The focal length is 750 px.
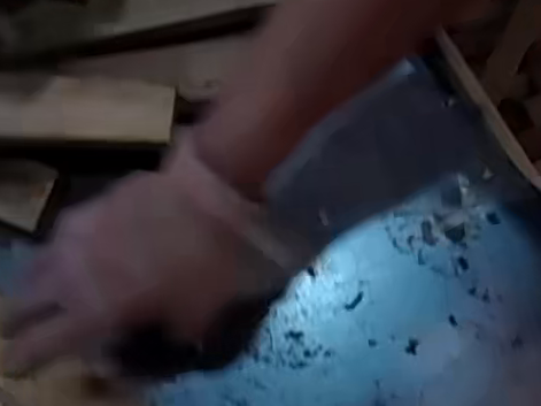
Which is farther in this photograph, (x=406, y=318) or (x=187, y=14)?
(x=187, y=14)

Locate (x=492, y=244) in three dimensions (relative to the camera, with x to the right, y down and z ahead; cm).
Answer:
(16.4, 3.1, 54.4)

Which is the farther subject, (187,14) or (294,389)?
(187,14)

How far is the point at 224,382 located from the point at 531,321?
0.734 feet

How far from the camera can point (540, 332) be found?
52.1 centimetres

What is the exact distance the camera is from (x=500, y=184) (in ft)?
1.829

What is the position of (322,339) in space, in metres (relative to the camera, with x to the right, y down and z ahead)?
(0.038, 0.099, 0.534)

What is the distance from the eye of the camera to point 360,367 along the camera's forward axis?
0.525m

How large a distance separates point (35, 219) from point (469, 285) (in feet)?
1.076

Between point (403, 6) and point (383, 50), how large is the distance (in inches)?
1.08

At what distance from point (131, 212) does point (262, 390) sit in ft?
0.551

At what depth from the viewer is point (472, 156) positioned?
22.33 inches

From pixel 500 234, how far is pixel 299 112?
0.676 ft

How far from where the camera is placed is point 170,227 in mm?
419

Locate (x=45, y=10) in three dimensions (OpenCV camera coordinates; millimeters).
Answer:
(-179, -153, 606)

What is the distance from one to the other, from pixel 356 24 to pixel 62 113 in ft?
0.809

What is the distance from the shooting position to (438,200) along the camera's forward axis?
0.558m

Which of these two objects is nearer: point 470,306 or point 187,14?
point 470,306

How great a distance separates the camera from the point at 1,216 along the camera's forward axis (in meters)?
0.573

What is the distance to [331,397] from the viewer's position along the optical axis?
521 mm

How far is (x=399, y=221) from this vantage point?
554mm
